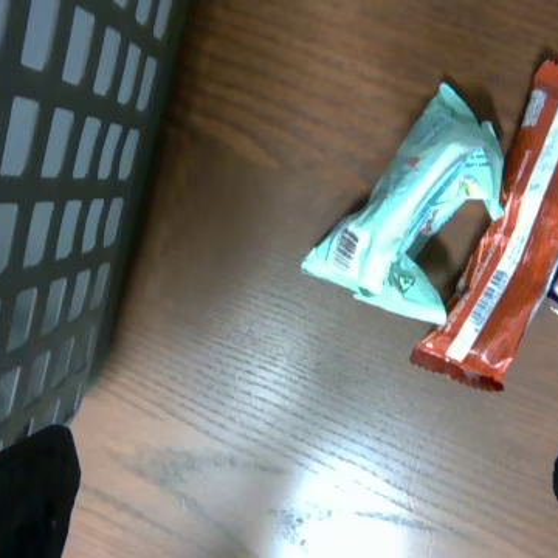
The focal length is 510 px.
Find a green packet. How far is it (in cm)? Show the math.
Location: (444, 171)
Endpoints: (366, 301), (495, 135)
Size in the image = √((495 − 366)² + (301 − 135)²) = 210 px
Physical size ≈ 10.7 cm
Depth = focal length × physical size ÷ size in the image = 510 × 10.7 ÷ 210 = 26.0 cm
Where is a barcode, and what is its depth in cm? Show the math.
Location: (485, 304)
Endpoints: (474, 325), (504, 271)
Size in the image = √((504 − 474)² + (325 − 271)²) = 62 px
Physical size ≈ 3.2 cm
Depth = focal length × physical size ÷ size in the image = 510 × 3.2 ÷ 62 = 26.3 cm
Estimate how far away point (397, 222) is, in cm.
24.4
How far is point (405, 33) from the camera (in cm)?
27.7
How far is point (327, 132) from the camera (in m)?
0.291
